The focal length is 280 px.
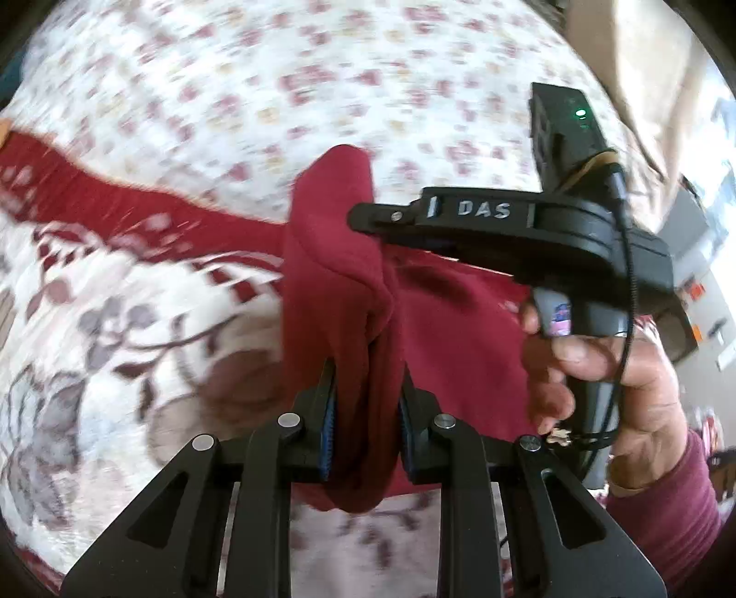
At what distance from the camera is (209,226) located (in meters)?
0.285

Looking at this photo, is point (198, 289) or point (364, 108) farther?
point (364, 108)

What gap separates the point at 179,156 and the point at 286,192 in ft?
0.511

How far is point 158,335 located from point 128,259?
0.090 m

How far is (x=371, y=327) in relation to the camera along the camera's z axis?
0.339 feet

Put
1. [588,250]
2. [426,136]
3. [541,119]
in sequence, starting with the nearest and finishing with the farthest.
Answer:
1. [588,250]
2. [541,119]
3. [426,136]

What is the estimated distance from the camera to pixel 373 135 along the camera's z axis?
322 mm

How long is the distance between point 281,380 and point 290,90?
0.332m

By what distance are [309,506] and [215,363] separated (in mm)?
121

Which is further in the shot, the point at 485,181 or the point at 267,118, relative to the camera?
the point at 485,181

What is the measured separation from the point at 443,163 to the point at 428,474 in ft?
1.314

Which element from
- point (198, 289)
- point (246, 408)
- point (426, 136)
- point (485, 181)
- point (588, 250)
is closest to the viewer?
point (588, 250)

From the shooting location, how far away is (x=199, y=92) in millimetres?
238

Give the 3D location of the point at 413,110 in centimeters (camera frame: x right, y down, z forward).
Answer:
(6.7, -26.4, 32.1)

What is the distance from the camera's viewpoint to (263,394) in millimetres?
186

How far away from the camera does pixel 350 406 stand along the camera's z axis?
0.318 feet

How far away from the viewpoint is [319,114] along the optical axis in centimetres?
29.4

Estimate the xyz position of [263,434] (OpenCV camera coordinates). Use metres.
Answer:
(-0.028, 0.038, 0.070)

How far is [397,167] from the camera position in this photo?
1.144 feet

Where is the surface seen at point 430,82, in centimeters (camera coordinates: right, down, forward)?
(9.4, -31.3, 30.6)

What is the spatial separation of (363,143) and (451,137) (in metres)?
0.141

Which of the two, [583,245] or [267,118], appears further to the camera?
[267,118]

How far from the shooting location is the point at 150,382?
0.151 m
